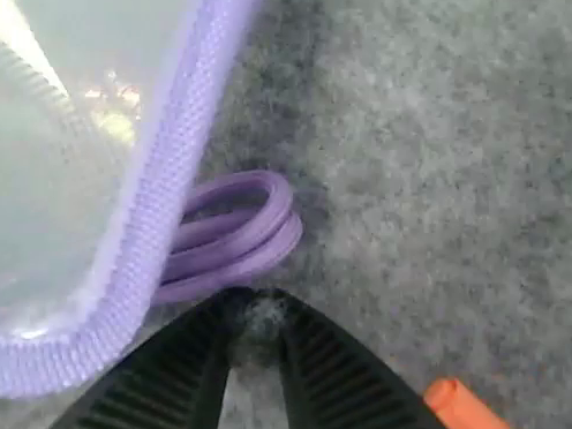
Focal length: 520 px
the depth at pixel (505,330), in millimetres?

143

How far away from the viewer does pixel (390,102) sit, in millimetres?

152

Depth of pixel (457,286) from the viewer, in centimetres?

14.5

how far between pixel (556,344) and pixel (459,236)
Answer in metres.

0.040

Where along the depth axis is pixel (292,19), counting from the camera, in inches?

6.1

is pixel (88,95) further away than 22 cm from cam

No.

